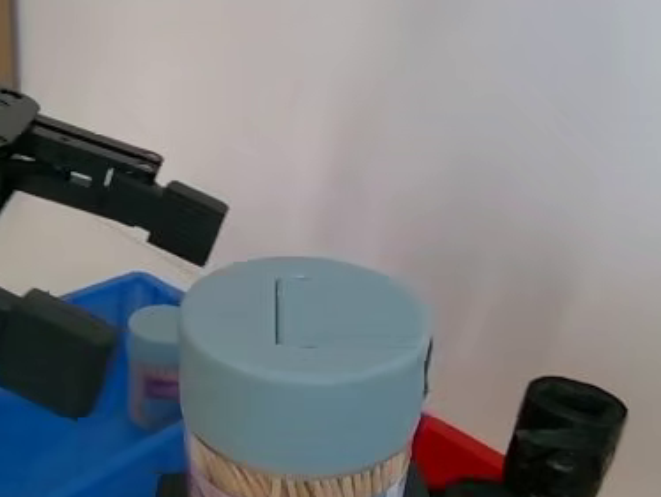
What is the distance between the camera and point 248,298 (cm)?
12.5 centimeters

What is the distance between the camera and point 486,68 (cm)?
47.9 centimeters

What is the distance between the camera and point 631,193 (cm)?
44.2 centimeters

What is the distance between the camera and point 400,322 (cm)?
12.1 centimeters

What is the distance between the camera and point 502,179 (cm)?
49.2 centimeters

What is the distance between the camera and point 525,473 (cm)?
33.3 centimeters

